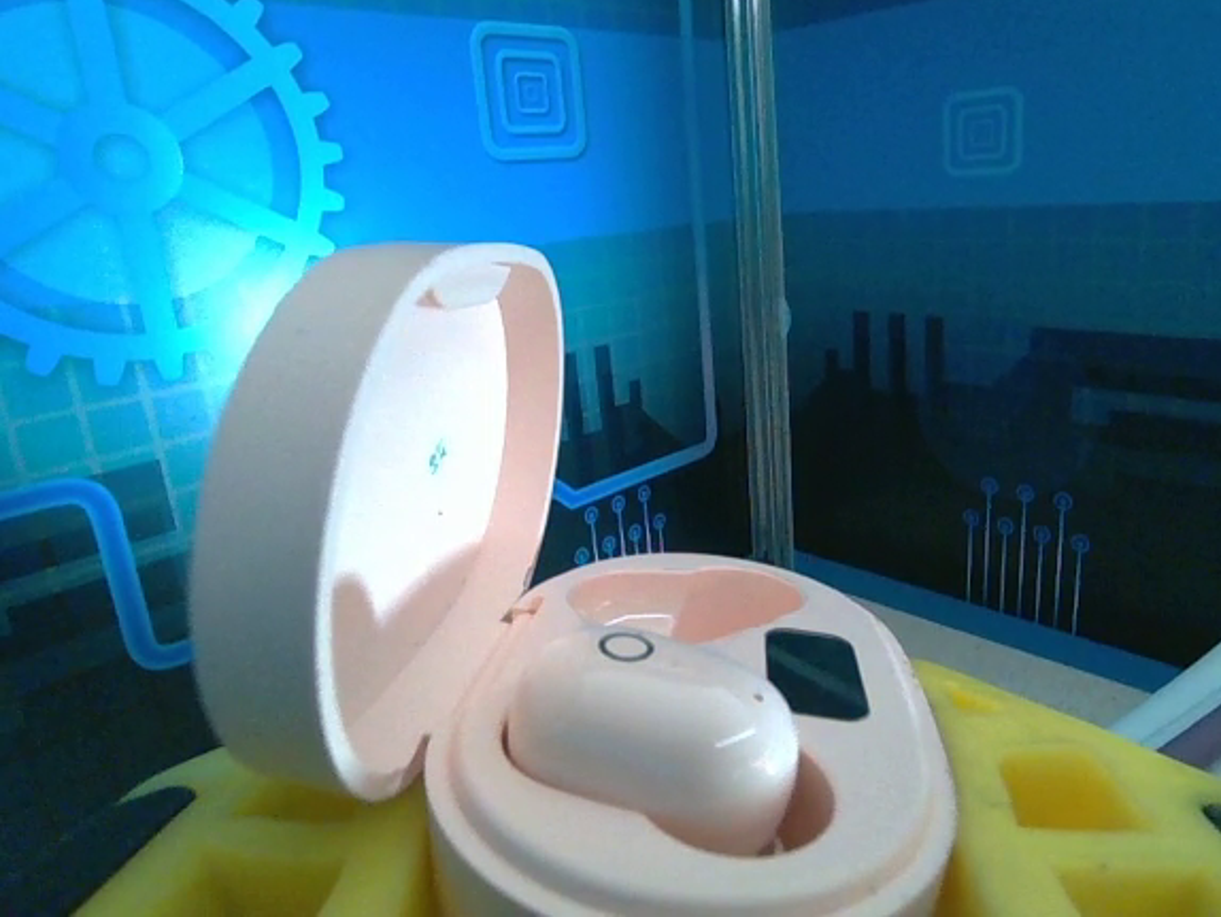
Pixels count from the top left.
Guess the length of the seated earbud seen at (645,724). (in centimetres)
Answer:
2.1 cm.
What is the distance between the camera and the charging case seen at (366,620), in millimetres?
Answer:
65 mm.
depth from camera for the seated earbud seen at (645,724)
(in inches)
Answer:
2.3 in.
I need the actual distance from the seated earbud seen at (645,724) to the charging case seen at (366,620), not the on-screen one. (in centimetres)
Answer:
2.4 cm.
